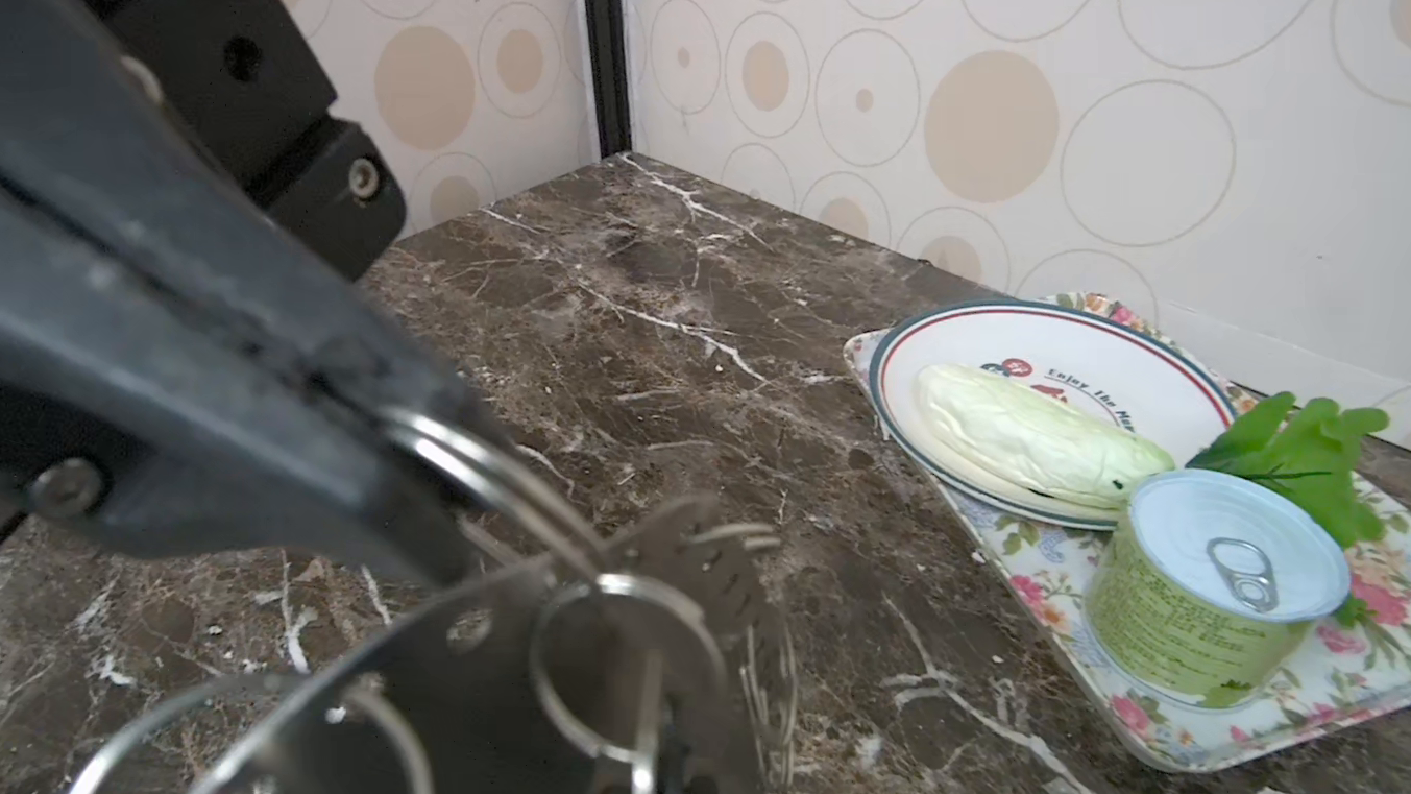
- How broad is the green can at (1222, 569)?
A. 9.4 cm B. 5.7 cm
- A.
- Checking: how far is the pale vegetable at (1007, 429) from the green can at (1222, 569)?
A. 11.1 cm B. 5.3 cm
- A.
